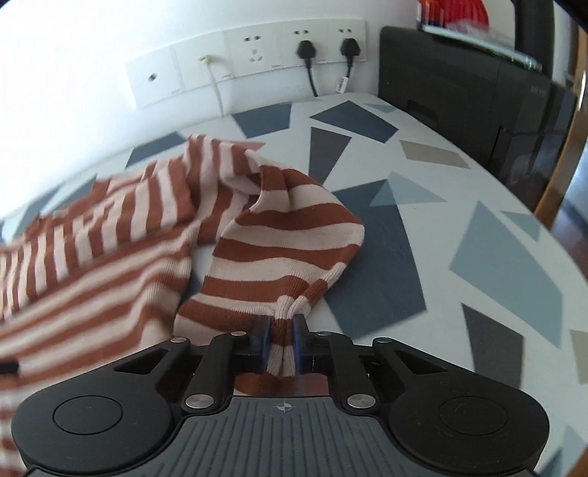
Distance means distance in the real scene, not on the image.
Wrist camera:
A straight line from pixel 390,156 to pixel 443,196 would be 3.3 inches long.
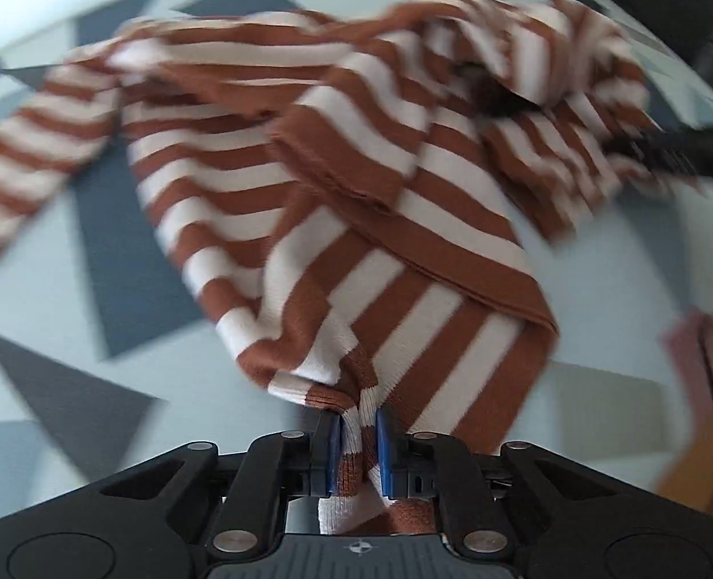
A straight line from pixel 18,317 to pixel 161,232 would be 3.7 inches long.
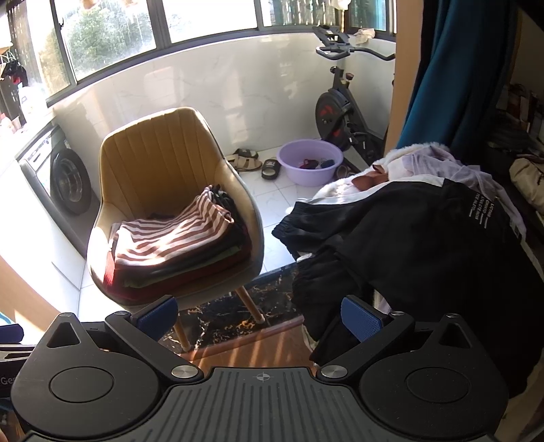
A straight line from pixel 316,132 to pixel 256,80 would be 28.6 inches long.
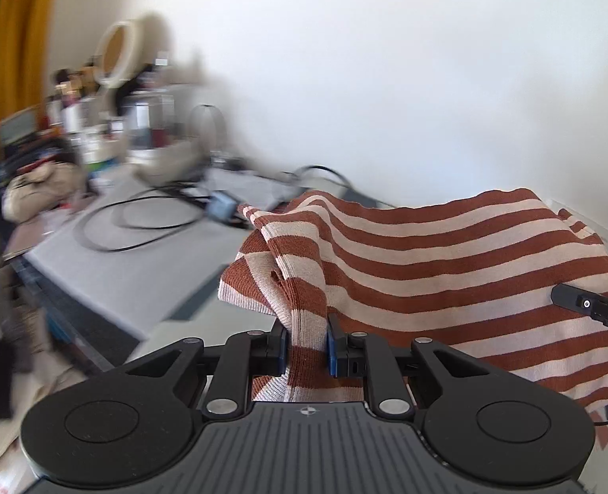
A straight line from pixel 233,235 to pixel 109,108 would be 21.3 inches long.
